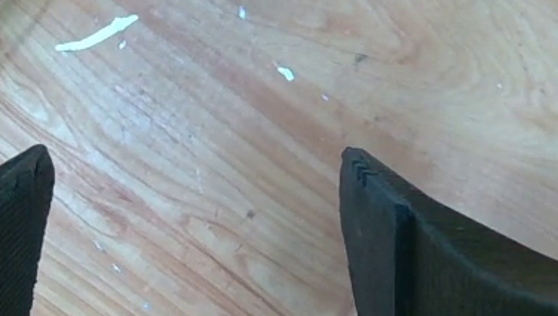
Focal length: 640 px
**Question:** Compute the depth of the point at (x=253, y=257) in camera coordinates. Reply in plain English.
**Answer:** The distance from the camera to the point at (x=253, y=257) comes out to 0.228 m.

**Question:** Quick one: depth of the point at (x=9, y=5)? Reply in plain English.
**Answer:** The z-distance from the camera to the point at (x=9, y=5) is 0.231 m.

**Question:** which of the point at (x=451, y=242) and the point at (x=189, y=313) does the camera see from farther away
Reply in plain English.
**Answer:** In terms of distance to the camera, between the point at (x=451, y=242) and the point at (x=189, y=313) the larger belongs to the point at (x=189, y=313).

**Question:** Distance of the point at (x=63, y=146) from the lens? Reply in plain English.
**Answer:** Along the camera's viewing axis, the point at (x=63, y=146) is 0.233 m out.

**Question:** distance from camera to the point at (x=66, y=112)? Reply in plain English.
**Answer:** The distance between the lens and the point at (x=66, y=112) is 0.232 m.

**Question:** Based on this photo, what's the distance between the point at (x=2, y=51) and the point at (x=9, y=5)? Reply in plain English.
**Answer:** The distance from the point at (x=2, y=51) to the point at (x=9, y=5) is 0.018 m.

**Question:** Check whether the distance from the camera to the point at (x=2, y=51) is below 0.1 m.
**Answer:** Nope.

